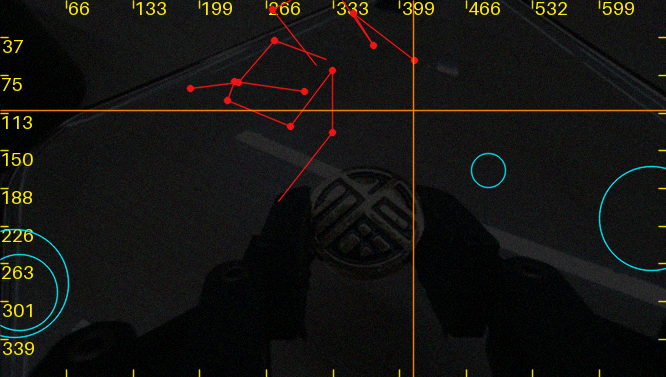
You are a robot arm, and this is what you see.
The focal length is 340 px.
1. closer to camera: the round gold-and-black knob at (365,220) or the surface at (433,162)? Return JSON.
{"value": "round gold-and-black knob at (365,220)"}
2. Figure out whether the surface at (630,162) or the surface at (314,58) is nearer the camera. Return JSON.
{"value": "surface at (630,162)"}
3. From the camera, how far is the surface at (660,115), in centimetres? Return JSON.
{"value_cm": 17.4}
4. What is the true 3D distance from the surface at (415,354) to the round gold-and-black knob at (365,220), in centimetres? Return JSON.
{"value_cm": 6.5}
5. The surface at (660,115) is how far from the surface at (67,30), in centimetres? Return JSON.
{"value_cm": 36.4}
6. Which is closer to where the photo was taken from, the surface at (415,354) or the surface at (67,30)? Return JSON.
{"value": "surface at (415,354)"}
